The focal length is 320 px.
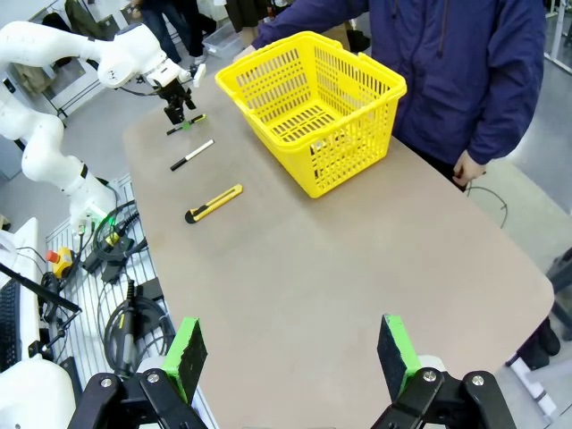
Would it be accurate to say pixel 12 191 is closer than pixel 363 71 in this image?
No

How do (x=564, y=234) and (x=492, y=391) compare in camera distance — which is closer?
(x=492, y=391)

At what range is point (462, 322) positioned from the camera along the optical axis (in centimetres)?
44.5

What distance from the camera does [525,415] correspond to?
2.912ft

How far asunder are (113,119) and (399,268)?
11.126 ft

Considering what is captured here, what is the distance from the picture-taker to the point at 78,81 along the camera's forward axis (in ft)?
11.04

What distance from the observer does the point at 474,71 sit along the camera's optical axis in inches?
20.89

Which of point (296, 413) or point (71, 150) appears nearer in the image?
point (296, 413)

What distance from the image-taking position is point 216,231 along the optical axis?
664 mm

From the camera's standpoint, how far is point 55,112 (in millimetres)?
3347

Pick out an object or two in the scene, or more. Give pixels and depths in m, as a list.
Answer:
- basket [313, 99]: 0.800 m

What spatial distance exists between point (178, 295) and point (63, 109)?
4310mm

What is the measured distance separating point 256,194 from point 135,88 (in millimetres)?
3409

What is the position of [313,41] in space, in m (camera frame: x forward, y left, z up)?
(0.670, -0.061, 0.417)

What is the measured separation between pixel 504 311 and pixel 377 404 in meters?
0.25

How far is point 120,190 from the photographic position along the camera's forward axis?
1056 mm

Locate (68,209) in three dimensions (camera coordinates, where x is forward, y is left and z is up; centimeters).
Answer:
(236.4, 188.8, 10.8)

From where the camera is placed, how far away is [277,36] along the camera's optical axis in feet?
2.59
